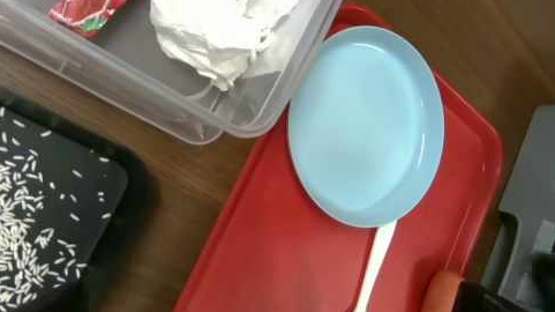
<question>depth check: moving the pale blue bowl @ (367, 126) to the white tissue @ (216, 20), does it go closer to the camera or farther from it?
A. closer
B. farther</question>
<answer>A.</answer>
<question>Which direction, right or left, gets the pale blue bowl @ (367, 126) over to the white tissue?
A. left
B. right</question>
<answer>A.</answer>
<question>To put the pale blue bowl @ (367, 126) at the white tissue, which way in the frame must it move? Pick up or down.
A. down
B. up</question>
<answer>B.</answer>
